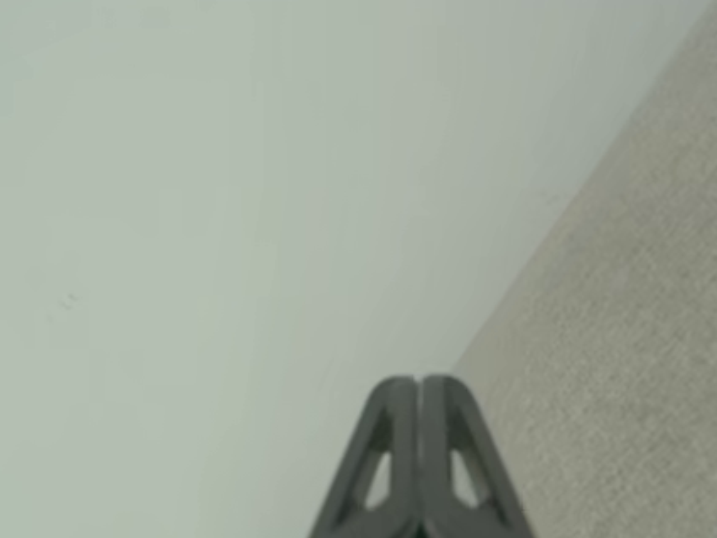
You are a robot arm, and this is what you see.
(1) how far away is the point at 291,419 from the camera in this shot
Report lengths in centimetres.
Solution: 77 cm
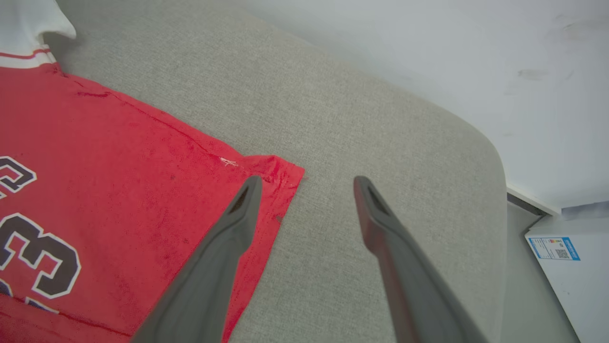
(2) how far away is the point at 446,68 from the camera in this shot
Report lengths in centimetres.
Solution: 47 cm
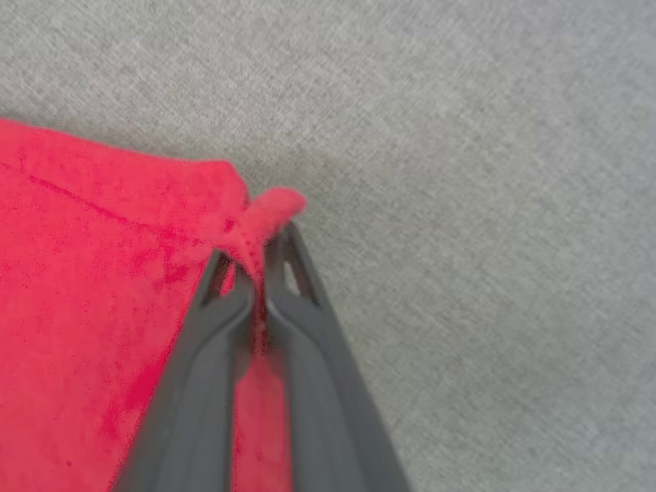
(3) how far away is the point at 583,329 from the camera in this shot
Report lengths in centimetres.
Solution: 21 cm
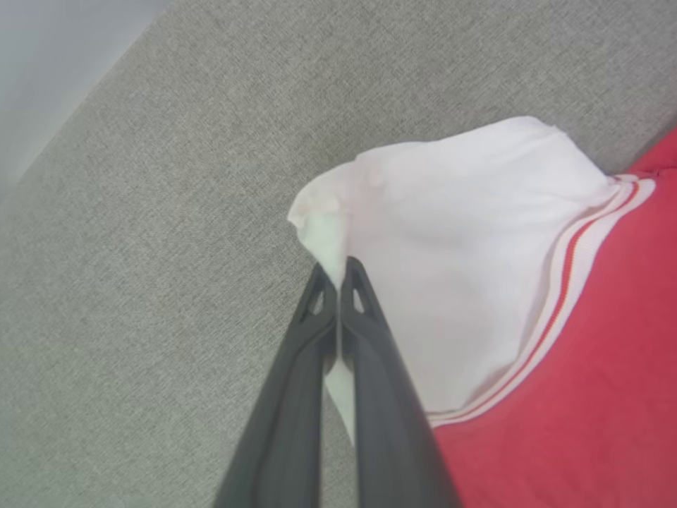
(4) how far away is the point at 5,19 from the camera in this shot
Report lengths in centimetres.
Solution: 26 cm
